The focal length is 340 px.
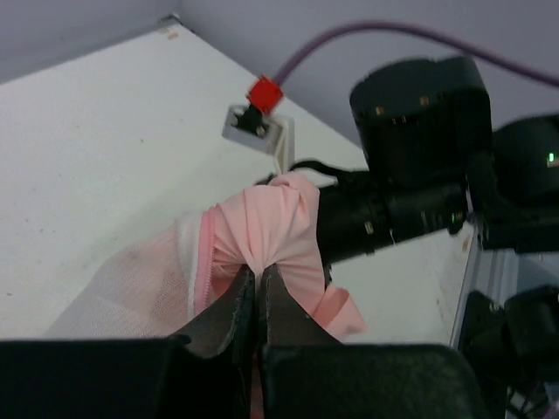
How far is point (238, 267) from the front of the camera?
13.9 centimetres

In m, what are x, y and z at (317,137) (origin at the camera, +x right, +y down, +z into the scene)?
(0.059, -0.138, 0.626)

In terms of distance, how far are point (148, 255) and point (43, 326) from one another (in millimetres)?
263

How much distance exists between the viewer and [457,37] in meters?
0.514

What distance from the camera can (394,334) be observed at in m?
0.441

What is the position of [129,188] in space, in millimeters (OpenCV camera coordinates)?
(-200, -31, 436)

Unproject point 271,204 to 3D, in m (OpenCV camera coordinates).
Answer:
(-0.006, -0.003, 0.155)

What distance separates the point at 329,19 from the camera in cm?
59.0

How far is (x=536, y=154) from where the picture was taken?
0.195 m

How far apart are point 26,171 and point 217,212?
0.381 metres

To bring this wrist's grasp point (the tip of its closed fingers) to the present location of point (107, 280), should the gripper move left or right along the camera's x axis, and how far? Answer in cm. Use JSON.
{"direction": "left", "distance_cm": 6.6}

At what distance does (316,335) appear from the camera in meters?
0.075

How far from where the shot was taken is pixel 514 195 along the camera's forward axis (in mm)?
198

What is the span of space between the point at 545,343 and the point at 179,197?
450 millimetres

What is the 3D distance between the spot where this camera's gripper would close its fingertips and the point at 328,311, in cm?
5.0

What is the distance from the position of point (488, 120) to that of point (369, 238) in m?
0.100

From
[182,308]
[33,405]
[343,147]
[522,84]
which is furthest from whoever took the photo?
[343,147]

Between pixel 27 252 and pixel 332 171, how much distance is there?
328 mm

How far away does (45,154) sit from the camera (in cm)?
42.4

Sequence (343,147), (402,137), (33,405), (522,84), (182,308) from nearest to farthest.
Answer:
(33,405), (182,308), (402,137), (522,84), (343,147)

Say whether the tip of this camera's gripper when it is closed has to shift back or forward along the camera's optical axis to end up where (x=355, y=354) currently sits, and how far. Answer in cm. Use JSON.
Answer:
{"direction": "back", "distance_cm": 11.5}

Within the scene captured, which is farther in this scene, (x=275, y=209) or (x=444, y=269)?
(x=444, y=269)

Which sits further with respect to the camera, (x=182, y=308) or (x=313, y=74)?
(x=313, y=74)

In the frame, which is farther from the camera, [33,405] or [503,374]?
[503,374]

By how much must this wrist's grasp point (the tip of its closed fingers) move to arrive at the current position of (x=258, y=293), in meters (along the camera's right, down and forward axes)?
(-0.001, 0.002, -0.037)

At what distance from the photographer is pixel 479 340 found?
1.443ft

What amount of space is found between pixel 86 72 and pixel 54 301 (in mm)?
373
